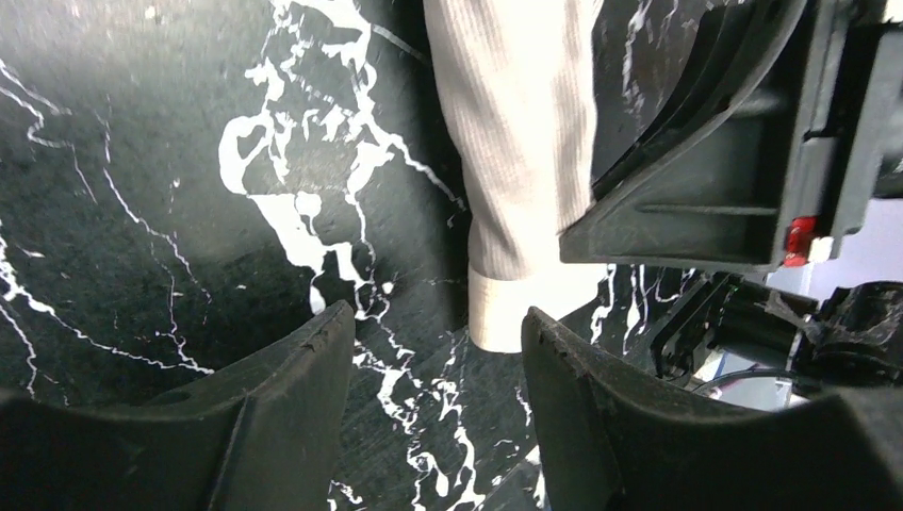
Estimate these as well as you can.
the garment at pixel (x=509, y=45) distance along gripper axis: 5.1 centimeters
TCP lateral offset to the garment: right: 2.2 centimeters
